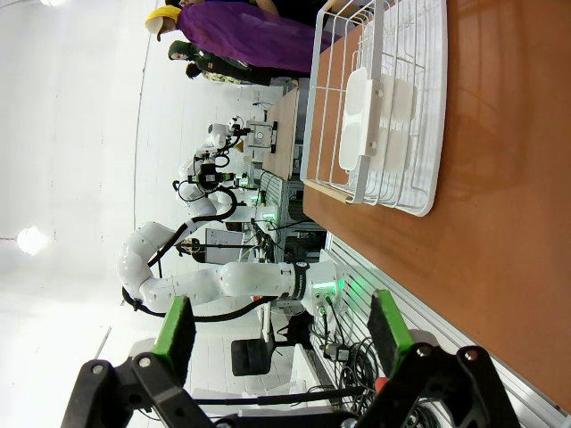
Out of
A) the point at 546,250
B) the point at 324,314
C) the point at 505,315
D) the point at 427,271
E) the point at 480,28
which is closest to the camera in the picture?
the point at 546,250

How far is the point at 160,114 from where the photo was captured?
3962 millimetres

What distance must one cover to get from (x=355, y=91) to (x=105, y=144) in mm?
4338

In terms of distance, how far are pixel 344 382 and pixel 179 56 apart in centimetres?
348.1

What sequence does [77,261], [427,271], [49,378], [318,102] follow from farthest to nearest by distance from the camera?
[77,261]
[49,378]
[318,102]
[427,271]

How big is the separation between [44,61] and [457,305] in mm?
5295

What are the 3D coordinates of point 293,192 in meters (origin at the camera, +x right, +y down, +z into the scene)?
(0.049, -0.199, 2.279)

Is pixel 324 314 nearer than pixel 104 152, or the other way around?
pixel 324 314

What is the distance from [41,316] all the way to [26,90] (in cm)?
318.1

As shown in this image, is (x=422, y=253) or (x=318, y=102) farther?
(x=318, y=102)

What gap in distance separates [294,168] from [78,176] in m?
3.435

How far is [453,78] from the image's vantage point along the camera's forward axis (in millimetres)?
439

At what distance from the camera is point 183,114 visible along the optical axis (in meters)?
4.045

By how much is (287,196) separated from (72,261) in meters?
3.760

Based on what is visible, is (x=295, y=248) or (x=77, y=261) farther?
(x=77, y=261)

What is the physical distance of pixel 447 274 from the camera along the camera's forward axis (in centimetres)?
45.6

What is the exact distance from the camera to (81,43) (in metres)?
3.396

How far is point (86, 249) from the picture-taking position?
160.79 inches

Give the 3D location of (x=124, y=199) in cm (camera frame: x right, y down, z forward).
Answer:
(-224.5, -29.2, 409.9)

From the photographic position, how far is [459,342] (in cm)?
49.9

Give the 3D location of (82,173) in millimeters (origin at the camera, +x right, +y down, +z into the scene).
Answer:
(-2839, -654, 3853)

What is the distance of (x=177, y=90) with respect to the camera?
3.942 metres

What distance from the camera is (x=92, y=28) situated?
338.2cm
